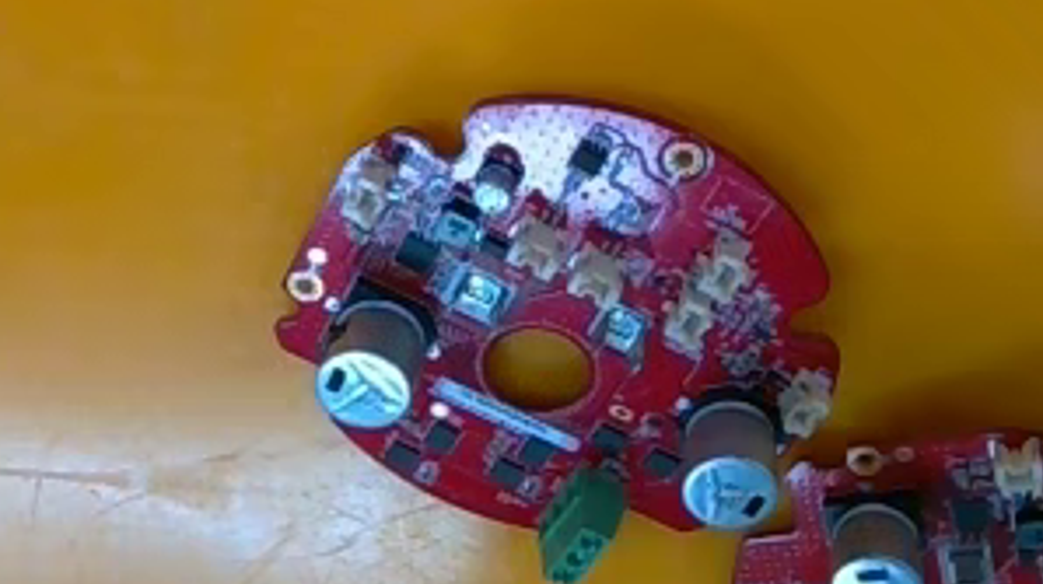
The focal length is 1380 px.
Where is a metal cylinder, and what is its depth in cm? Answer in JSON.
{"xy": [876, 561], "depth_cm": 23.5}
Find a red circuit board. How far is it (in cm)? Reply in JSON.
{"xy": [614, 236], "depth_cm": 22.4}
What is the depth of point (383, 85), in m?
0.23
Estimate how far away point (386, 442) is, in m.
0.25
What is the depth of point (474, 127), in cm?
21.8
